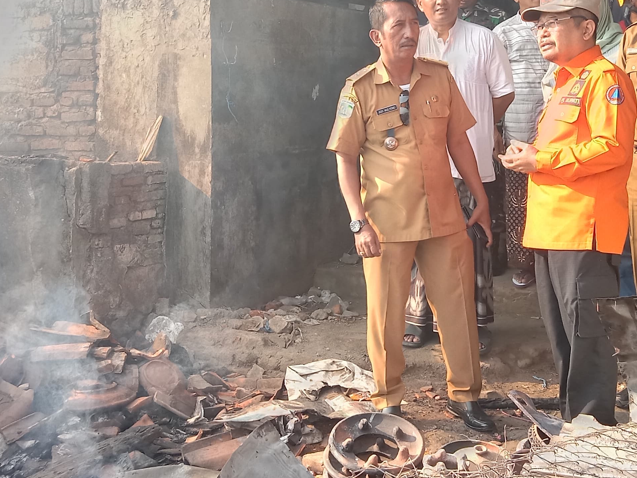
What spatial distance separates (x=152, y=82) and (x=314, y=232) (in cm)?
197

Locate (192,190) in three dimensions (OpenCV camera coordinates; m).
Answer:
(-0.99, -0.39, 7.55)

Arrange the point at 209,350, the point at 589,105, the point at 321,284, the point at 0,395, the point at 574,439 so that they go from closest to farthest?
1. the point at 574,439
2. the point at 589,105
3. the point at 0,395
4. the point at 209,350
5. the point at 321,284

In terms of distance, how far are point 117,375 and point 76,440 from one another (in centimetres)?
70

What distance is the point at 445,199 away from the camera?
5.05 m

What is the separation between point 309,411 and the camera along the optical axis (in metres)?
5.19

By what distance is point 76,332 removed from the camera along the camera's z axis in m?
6.26

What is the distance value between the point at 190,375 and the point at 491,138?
8.19 feet

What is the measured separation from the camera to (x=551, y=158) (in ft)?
14.8

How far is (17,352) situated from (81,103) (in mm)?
2970

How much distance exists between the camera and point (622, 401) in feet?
17.0

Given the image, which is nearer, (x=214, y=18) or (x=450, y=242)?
(x=450, y=242)

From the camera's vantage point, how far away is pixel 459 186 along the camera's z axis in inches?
252

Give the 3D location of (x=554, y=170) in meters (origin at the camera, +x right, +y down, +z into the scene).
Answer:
(1.14, -0.33, 4.51)

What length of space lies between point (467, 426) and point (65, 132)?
4.79 meters

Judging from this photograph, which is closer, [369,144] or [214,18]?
[369,144]

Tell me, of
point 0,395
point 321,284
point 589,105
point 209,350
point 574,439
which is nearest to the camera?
point 574,439

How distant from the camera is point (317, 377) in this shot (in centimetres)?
565

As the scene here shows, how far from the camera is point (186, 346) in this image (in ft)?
22.5

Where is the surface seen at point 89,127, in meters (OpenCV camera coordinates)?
(-1.96, -0.97, 8.20)

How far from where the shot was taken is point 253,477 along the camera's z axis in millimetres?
3438

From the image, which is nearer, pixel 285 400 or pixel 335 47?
pixel 285 400

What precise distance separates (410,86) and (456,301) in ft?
3.86
